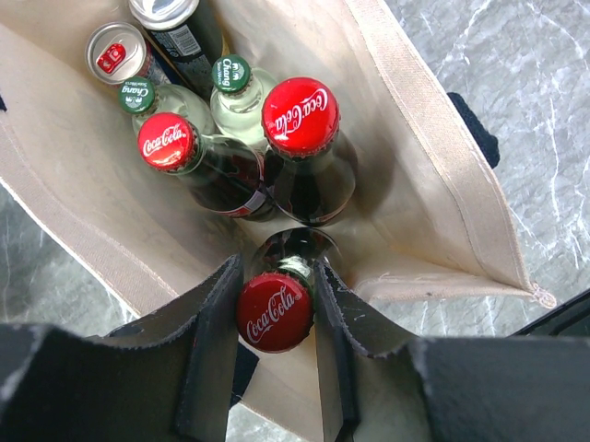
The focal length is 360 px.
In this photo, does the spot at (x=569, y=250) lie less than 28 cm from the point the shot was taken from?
No

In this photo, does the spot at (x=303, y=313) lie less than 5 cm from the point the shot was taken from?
No

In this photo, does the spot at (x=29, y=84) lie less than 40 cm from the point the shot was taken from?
Yes

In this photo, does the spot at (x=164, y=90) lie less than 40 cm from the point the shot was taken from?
Yes

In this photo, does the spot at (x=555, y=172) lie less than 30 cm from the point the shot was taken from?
No

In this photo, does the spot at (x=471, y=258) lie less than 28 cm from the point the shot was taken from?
Yes

